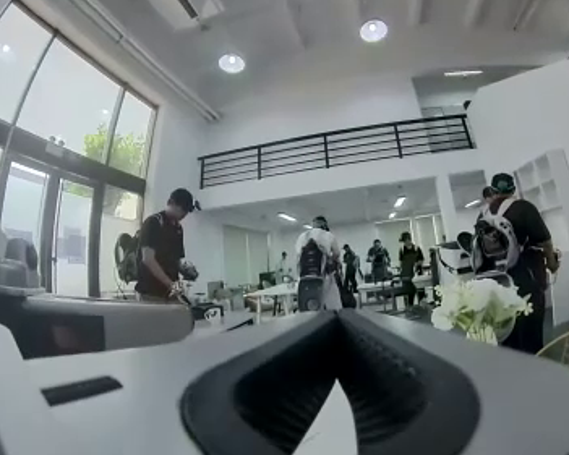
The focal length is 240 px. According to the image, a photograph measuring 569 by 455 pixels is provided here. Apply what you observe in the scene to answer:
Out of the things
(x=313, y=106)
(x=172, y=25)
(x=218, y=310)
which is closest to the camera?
(x=218, y=310)

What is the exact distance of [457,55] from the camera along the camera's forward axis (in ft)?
11.920

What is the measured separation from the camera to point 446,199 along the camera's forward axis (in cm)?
359.8

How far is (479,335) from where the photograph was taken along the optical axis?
33.7 cm

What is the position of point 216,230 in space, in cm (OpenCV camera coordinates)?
(-168.6, 9.4, 617.2)

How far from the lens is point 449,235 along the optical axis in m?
3.575

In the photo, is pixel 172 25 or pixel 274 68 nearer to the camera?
pixel 172 25

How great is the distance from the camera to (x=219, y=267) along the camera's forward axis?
619.5 cm

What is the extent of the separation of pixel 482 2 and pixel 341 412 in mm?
6677

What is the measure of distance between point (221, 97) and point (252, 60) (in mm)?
1188

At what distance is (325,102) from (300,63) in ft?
4.200

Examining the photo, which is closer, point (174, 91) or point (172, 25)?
point (172, 25)

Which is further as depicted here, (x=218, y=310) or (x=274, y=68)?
(x=274, y=68)

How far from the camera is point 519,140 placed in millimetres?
2158

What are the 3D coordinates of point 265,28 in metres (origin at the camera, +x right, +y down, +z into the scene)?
(-0.597, -4.151, 4.270)

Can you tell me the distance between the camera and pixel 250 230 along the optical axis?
7574mm

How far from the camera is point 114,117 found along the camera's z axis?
3852 mm

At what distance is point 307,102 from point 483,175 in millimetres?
3934

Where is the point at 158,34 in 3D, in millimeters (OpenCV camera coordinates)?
(-2849, -3851, 4107)

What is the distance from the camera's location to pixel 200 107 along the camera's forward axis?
5209 mm

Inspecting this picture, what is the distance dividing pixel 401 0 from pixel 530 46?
3.346m

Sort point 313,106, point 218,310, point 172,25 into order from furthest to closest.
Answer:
1. point 313,106
2. point 172,25
3. point 218,310

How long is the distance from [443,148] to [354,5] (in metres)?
3.415
